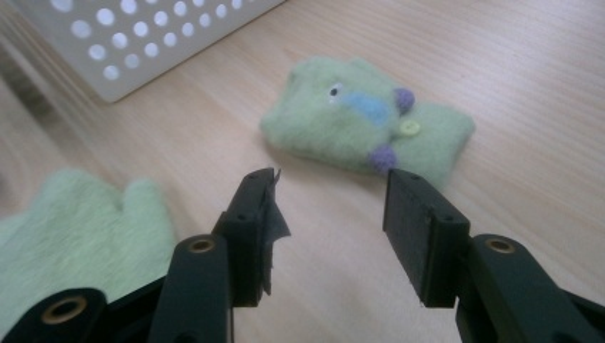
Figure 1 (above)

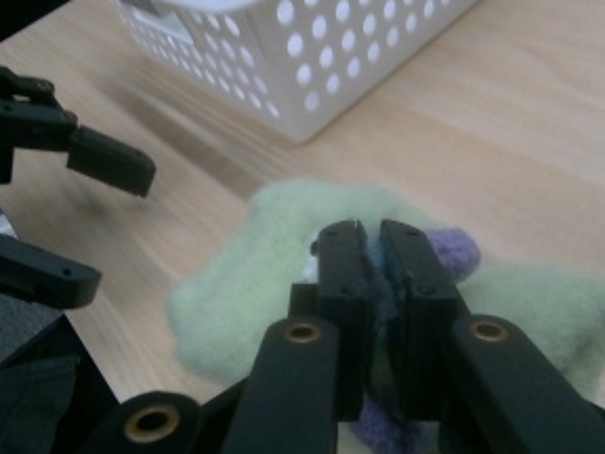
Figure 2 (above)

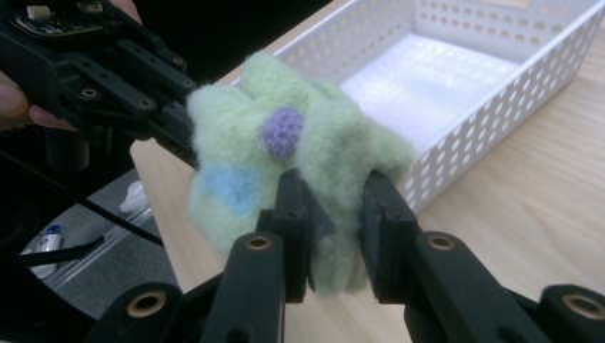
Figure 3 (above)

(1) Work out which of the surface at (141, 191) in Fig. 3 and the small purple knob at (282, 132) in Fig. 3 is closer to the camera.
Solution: The small purple knob at (282, 132) in Fig. 3.
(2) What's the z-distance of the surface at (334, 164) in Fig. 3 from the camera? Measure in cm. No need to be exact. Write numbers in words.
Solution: Nine centimetres.
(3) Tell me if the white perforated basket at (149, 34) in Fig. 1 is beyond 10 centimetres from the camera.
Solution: Yes.
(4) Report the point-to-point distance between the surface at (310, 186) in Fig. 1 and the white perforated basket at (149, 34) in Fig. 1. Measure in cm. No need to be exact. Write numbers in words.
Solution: Fourteen centimetres.
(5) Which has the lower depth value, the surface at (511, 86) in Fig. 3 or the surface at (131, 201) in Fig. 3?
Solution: The surface at (511, 86) in Fig. 3.
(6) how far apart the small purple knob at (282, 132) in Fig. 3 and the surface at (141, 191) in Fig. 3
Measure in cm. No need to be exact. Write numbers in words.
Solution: One hundred fifty-four centimetres.
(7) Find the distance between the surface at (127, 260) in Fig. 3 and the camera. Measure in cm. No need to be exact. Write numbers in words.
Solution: One hundred twenty-five centimetres.
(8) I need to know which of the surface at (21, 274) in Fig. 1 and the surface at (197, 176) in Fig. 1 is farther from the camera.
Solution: The surface at (197, 176) in Fig. 1.
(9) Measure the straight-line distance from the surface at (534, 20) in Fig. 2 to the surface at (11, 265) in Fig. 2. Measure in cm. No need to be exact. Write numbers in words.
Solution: Twenty-eight centimetres.
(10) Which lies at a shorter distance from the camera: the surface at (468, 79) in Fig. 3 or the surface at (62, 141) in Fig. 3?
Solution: The surface at (62, 141) in Fig. 3.
